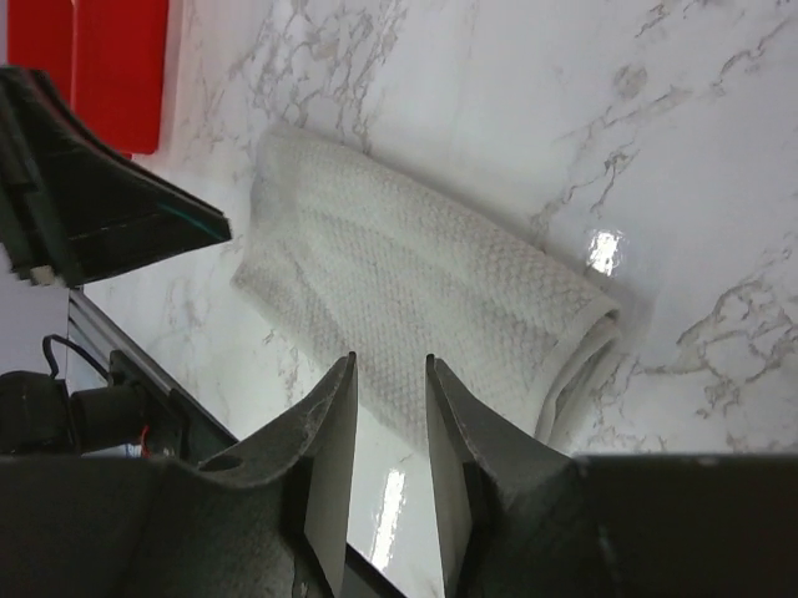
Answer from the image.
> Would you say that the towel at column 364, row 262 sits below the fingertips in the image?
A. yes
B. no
B. no
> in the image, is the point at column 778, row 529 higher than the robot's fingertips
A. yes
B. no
B. no
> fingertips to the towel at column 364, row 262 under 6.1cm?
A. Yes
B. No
B. No
